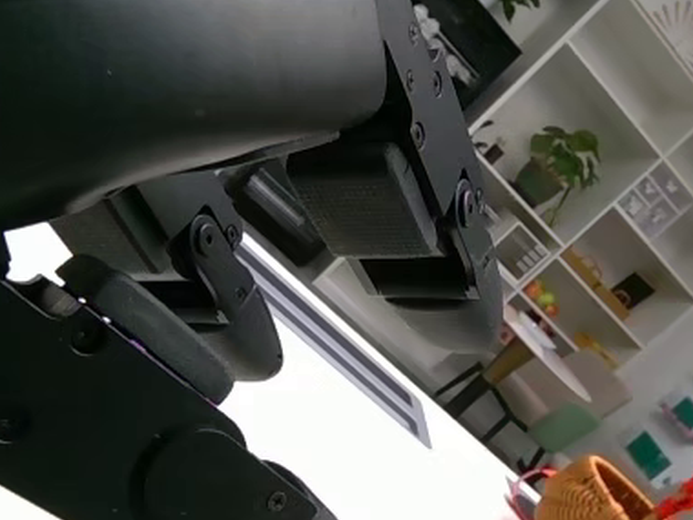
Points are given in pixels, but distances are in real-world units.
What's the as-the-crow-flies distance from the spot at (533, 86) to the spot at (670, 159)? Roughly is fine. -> 85 centimeters.
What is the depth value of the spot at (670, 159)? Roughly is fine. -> 390 centimeters.
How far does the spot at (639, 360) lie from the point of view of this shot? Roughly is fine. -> 398 centimeters.
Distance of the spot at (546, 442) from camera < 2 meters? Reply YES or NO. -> NO.
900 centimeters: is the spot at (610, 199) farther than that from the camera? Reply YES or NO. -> NO.
